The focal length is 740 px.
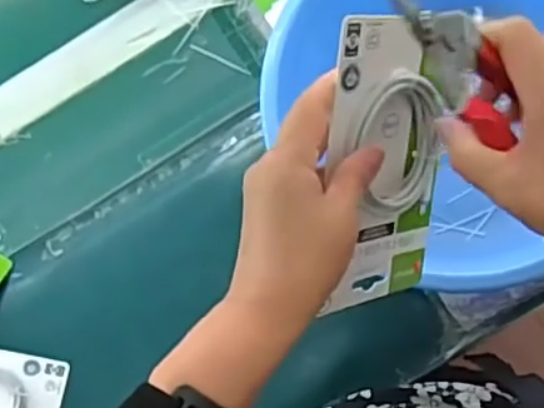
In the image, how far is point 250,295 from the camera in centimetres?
37.0

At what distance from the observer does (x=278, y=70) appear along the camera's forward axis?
60.6 centimetres

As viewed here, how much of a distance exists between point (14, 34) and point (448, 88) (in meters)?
0.613

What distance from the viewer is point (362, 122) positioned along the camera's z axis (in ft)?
1.377

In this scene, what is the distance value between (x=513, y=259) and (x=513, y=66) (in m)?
0.307

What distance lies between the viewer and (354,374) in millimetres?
658

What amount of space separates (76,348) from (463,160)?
19.11 inches

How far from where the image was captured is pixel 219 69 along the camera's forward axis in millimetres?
746

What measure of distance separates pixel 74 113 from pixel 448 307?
0.416m

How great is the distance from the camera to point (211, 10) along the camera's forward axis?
0.752 meters

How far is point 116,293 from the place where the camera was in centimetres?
73.3

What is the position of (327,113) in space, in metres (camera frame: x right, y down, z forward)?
(0.031, -0.048, 0.405)

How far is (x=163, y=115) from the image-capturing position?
750mm

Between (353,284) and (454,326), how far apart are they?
215 mm

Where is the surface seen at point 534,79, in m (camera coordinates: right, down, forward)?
(0.129, -0.060, 0.354)

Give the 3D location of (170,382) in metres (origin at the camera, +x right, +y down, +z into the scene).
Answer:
(-0.047, 0.086, 0.356)

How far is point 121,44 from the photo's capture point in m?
0.772
